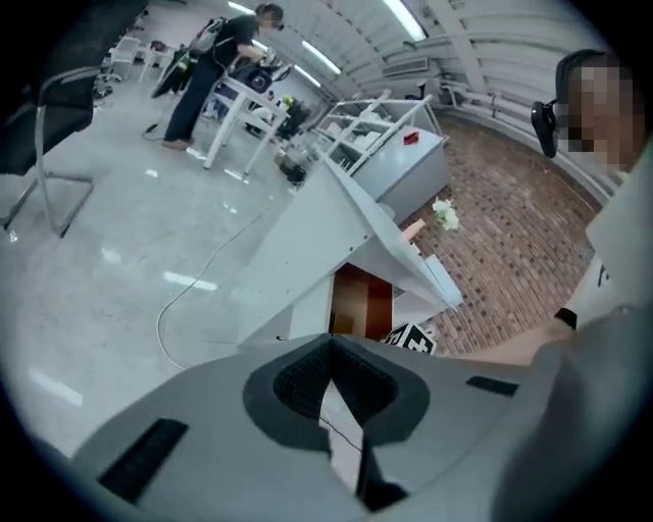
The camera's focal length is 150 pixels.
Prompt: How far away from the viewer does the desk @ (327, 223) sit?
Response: 13.8 inches.

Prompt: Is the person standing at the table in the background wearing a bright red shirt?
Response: No, the shirt on the person standing at the table is dark, not bright red.

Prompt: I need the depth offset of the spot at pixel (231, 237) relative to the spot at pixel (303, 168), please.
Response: -58.3 inches.

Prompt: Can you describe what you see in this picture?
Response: A tilted wide-angle view of a bright indoor workspace shows a gripper in front of white furniture with a reddish-brown compartment, a person close by on the right, and another person standing at a white table in the background.

